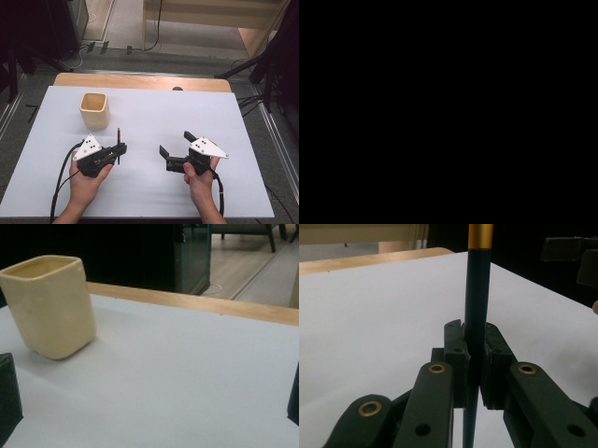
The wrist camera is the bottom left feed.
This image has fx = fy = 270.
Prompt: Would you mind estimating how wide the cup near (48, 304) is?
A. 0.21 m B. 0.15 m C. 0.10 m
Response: C

